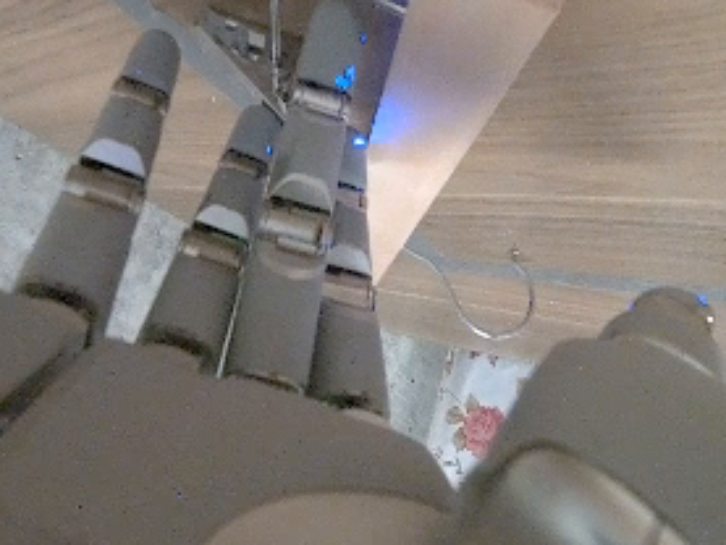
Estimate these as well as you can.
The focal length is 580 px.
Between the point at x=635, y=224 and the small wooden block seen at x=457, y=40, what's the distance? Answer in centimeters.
13.5 centimeters
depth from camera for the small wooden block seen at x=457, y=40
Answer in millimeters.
129 millimeters
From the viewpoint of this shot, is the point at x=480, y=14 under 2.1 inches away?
nope
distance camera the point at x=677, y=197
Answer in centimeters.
20.6 centimeters
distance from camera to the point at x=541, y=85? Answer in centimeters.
16.8 centimeters
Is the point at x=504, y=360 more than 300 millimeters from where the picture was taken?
yep
